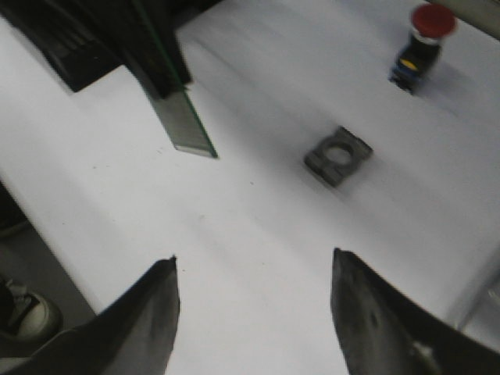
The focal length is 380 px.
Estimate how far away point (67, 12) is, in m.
0.159
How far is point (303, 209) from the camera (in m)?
0.340
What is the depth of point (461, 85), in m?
0.402
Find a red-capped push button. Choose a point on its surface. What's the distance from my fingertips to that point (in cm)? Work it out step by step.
Where the fingertips would meet: at (257, 284), depth ≈ 11.7 cm
Red-capped push button: at (434, 21), depth ≈ 34.1 cm
Ahead = object depth - fingertip depth = 34.1 - 11.7 = 22.4 cm
Right of the fingertips ≈ 16.1 cm
Down from the fingertips ≈ -17.0 cm
Total distance = √(ahead² + right² + down²) = √(22.4² + 16.1² + (-17.0)²) = 32.4 cm
